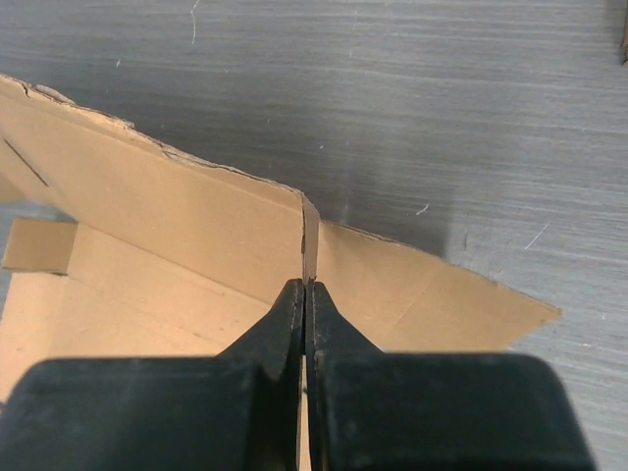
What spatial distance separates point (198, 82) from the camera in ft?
1.154

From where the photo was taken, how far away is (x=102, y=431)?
31 millimetres

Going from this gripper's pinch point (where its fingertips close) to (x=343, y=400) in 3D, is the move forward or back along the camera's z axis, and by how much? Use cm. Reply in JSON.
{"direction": "back", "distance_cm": 11.7}

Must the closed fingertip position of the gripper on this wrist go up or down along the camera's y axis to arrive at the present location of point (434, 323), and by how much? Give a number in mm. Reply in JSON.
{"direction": "down", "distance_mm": 31}

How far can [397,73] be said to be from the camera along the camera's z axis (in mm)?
316

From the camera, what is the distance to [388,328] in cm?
24.8

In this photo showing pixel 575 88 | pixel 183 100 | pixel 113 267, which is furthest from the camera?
pixel 113 267

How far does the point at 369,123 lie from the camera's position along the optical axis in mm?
325

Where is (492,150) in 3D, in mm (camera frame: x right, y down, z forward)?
(147, -72, 308)

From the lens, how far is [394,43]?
314 millimetres

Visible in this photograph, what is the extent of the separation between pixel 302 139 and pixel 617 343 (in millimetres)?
306

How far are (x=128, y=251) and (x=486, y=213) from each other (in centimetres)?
33.3

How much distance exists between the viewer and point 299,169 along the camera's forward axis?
341 millimetres

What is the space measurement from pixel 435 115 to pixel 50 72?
374 millimetres

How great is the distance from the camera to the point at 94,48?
1.213 feet

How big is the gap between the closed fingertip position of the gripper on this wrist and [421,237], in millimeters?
203

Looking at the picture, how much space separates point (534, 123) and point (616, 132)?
0.058m

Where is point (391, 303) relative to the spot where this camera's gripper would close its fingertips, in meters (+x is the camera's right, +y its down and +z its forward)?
(0.051, 0.020, 0.078)

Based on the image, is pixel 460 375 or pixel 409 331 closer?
pixel 460 375

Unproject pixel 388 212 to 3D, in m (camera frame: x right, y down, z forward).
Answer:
(0.068, -0.024, 0.330)

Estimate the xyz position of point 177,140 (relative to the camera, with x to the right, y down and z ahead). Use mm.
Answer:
(-124, -93, 361)

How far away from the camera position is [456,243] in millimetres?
321

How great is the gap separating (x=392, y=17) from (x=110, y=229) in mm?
314

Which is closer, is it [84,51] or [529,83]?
[529,83]

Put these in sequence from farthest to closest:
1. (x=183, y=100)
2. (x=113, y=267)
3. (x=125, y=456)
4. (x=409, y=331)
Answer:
(x=113, y=267)
(x=183, y=100)
(x=409, y=331)
(x=125, y=456)

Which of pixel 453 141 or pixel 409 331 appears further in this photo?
pixel 453 141

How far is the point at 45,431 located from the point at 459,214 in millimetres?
324
